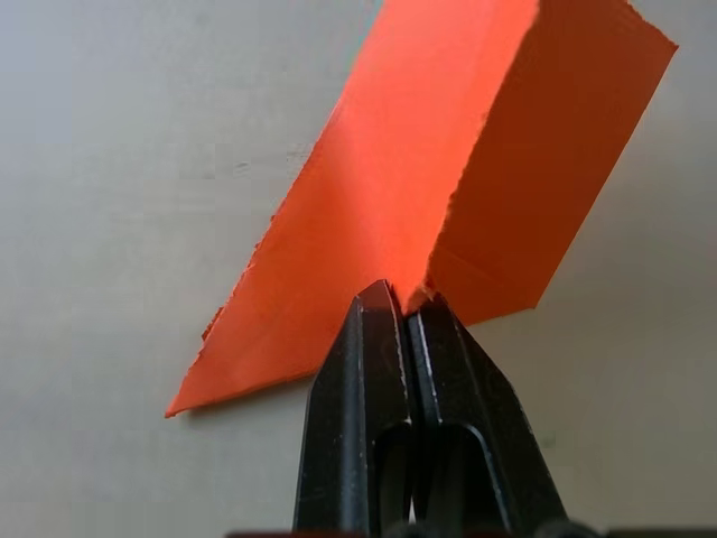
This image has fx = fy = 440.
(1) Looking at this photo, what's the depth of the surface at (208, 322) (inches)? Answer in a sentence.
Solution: Relative to the camera, the surface at (208, 322) sits at a depth of 4.6 inches.
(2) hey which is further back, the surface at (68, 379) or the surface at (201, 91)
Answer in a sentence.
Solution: Measured from the camera, the farther of the surface at (68, 379) and the surface at (201, 91) is the surface at (201, 91).
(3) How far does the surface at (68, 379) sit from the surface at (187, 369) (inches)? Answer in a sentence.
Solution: The segment joining the surface at (187, 369) and the surface at (68, 379) has a length of 1.3 inches.
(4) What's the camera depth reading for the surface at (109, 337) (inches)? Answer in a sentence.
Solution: Seen from the camera, the surface at (109, 337) lies at a depth of 4.7 inches.
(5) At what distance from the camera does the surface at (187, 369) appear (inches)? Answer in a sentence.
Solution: The depth of the surface at (187, 369) is 4.4 inches.
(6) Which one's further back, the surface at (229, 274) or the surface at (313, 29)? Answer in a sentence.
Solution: Between the surface at (229, 274) and the surface at (313, 29), the more distant from the lens is the surface at (313, 29).
